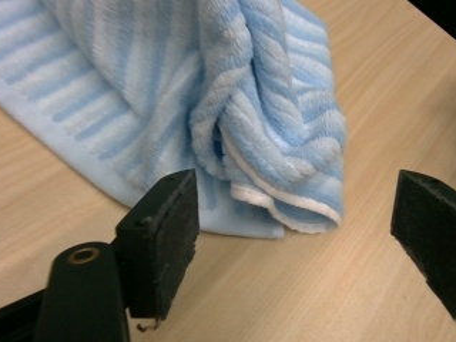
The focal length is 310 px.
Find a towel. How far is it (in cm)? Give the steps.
Position in the image: (158, 87)
Edges: (16, 118), (344, 118)
Size in the image = 344 − 16 = 328 px
Physical size ≈ 18.3 cm
Depth = focal length × physical size ÷ size in the image = 310 × 18.3 ÷ 328 = 17.3 cm
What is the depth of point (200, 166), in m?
0.176
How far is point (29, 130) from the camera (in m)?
0.171
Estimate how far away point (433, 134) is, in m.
0.272
